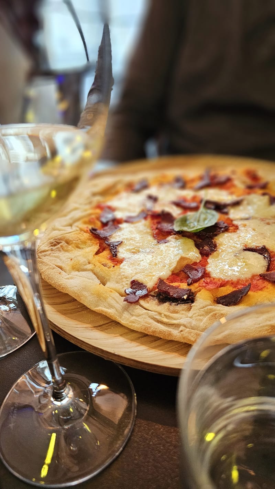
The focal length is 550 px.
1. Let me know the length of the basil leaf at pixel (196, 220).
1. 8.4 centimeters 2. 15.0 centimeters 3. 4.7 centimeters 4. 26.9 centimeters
3
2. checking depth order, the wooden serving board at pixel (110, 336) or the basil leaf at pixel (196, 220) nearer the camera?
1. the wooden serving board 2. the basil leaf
1
